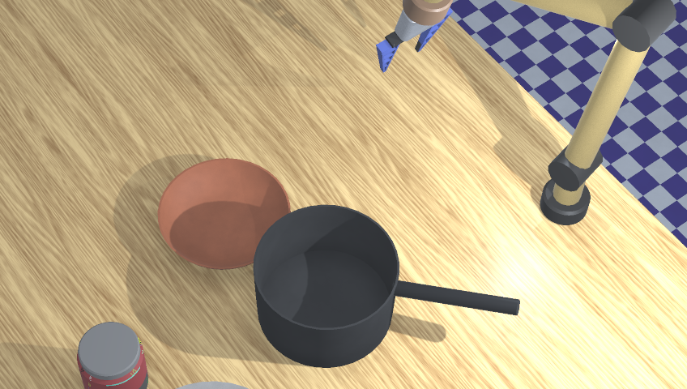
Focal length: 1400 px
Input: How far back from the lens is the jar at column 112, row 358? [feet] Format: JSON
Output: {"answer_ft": 6.0}
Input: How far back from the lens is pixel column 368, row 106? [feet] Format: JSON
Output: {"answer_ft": 7.3}
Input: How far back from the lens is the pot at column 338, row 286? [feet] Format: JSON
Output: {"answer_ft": 6.6}
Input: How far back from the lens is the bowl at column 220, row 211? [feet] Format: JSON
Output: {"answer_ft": 6.9}
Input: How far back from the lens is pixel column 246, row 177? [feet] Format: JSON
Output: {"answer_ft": 6.9}
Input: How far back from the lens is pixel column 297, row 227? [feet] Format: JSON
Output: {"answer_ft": 6.5}
